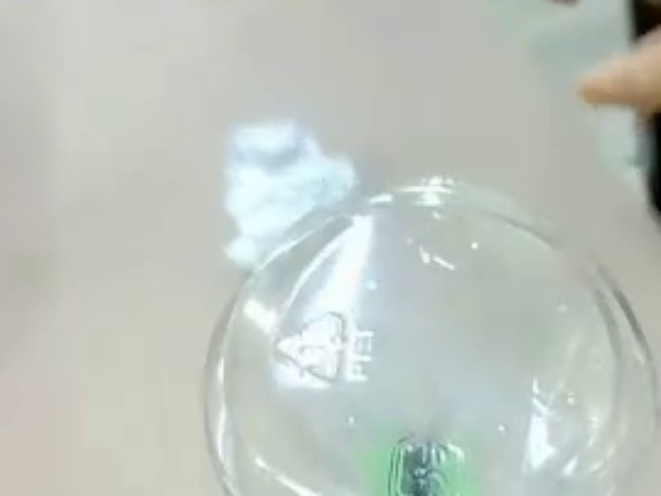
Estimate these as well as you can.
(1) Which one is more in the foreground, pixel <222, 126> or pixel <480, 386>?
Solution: Pixel <480, 386>.
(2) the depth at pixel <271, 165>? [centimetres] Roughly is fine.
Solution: ~33 centimetres.
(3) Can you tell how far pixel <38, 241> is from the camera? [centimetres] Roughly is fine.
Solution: ~39 centimetres.
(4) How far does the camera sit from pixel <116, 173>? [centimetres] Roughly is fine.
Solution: ~40 centimetres.
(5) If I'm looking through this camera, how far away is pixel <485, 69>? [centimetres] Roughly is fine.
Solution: ~37 centimetres.
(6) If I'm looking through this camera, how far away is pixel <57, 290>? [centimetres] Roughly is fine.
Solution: ~36 centimetres.
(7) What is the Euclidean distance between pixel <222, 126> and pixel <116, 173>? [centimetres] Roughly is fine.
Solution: ~5 centimetres.
